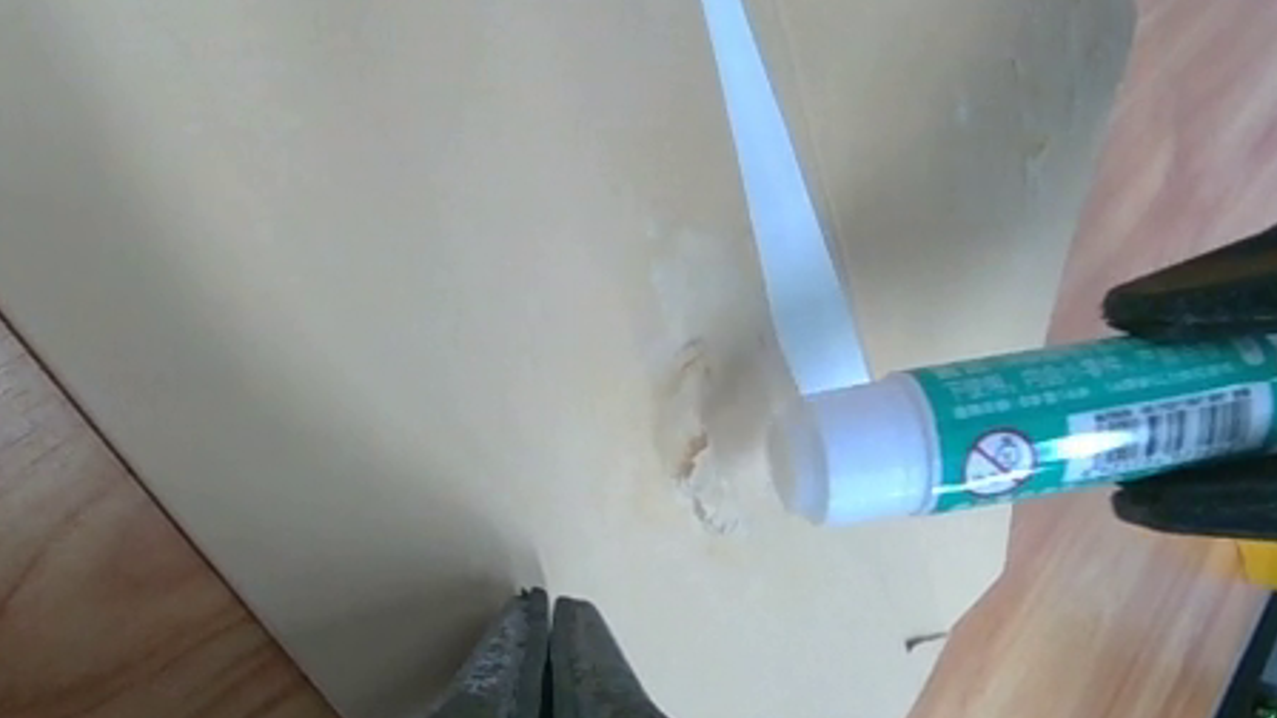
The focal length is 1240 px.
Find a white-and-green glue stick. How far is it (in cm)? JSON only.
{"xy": [1024, 425], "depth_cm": 15.2}
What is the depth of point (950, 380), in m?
0.154
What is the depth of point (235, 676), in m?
0.121
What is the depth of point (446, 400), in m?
0.136
